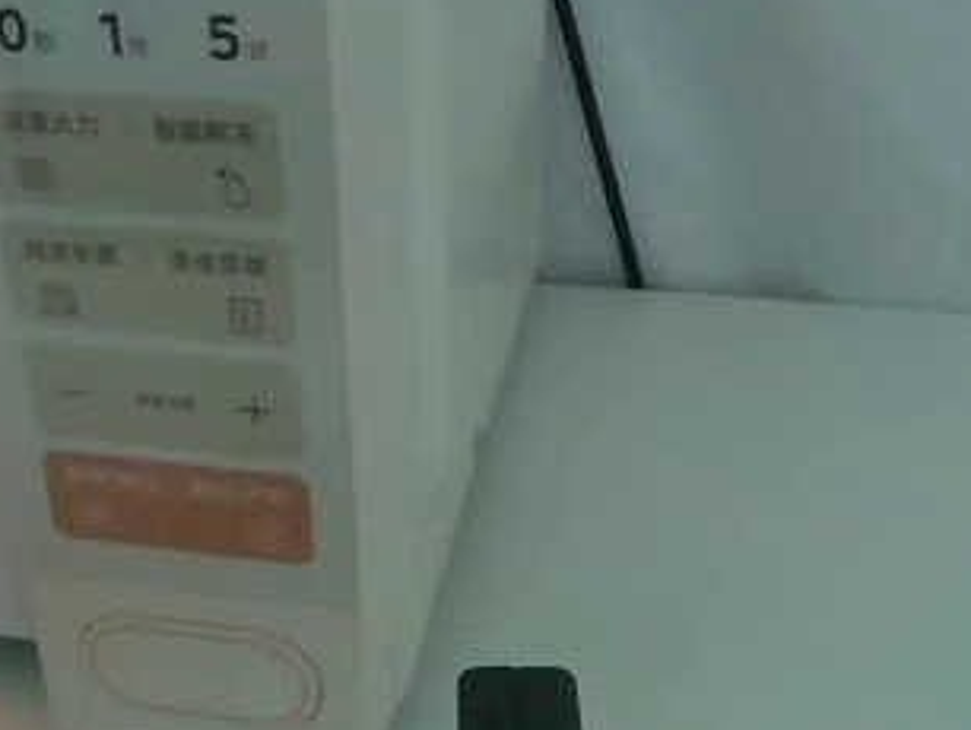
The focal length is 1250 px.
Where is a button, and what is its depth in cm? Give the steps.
Location: (160, 661)
Edges: (84, 655), (320, 685)
Size in the image = √((320 - 84)² + (685 - 655)²) = 238 px
Physical size ≈ 5.6 cm
Distance from the camera = focal length × physical size / size in the image = 1250 × 5.6 / 238 = 29.4 cm
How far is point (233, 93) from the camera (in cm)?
22.0
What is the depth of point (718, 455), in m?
0.43
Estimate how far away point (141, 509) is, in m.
0.27
